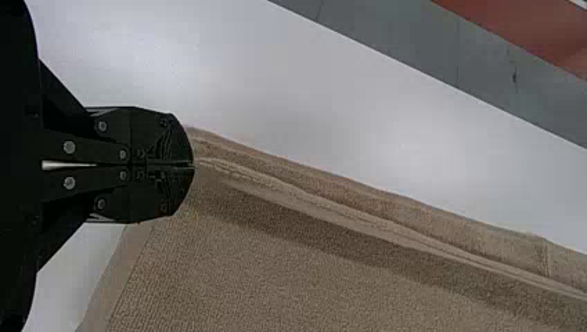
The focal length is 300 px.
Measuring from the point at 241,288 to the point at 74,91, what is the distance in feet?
0.657

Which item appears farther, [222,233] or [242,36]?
[242,36]

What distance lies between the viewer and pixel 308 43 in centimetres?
32.0

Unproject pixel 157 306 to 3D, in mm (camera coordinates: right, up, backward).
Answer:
(-93, -96, -202)

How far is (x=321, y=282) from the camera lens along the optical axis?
0.240 meters

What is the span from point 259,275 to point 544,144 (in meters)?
0.395

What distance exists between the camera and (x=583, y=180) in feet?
1.241

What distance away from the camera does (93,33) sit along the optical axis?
25.3 centimetres

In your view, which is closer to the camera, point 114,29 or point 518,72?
point 114,29

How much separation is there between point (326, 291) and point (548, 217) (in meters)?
0.287

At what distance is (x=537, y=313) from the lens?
0.287m

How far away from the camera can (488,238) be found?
0.980 feet

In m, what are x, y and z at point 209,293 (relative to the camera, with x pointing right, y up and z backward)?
(-0.060, -0.093, -0.215)

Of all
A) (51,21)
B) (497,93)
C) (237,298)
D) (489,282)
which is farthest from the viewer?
(497,93)

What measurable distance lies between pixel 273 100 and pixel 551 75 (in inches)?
93.49

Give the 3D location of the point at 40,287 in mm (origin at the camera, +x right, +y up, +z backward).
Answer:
(-160, -77, -188)

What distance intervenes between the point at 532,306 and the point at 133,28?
1.497 ft

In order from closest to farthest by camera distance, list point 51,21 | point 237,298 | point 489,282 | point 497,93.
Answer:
point 237,298 < point 51,21 < point 489,282 < point 497,93

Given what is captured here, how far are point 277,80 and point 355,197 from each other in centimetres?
13.4

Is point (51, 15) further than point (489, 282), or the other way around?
point (489, 282)

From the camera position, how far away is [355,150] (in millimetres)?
292

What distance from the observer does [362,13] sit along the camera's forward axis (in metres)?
1.555

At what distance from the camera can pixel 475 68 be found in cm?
167.8
